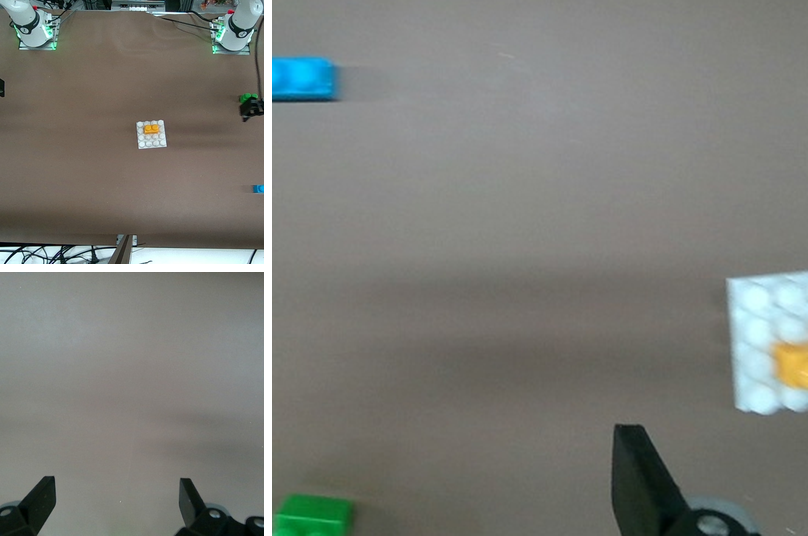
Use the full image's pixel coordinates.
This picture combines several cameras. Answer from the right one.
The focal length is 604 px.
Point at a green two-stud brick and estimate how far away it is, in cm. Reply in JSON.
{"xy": [313, 524], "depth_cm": 55.7}
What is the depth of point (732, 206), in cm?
56.2
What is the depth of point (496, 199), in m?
0.568
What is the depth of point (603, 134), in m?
0.560
